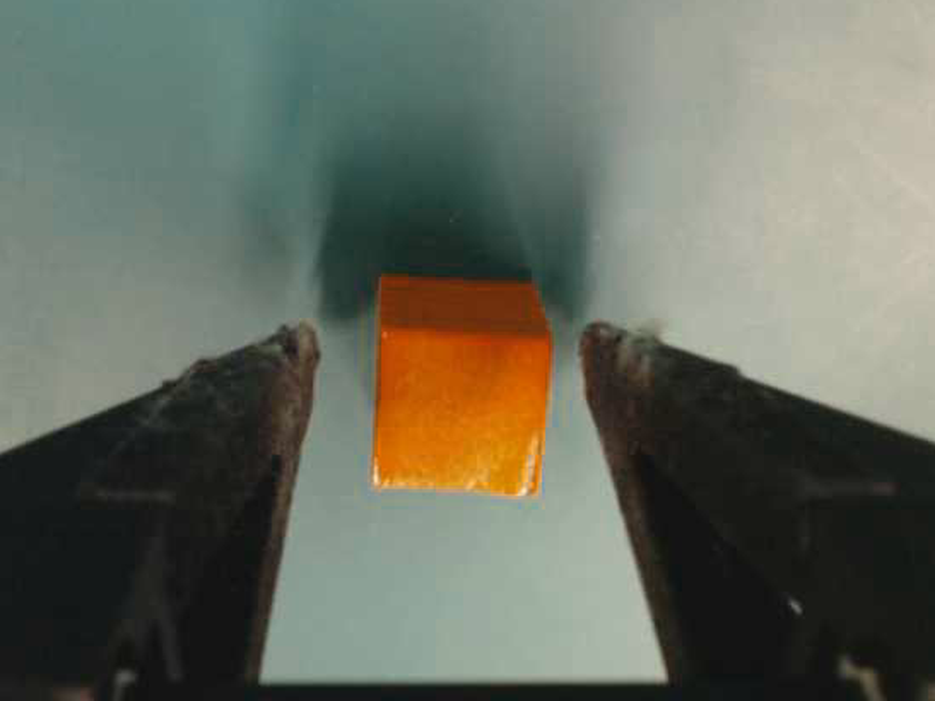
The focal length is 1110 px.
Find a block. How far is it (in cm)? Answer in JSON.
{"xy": [462, 383], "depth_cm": 15.6}
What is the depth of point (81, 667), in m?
0.07
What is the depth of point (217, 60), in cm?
16.6
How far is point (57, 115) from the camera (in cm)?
16.8
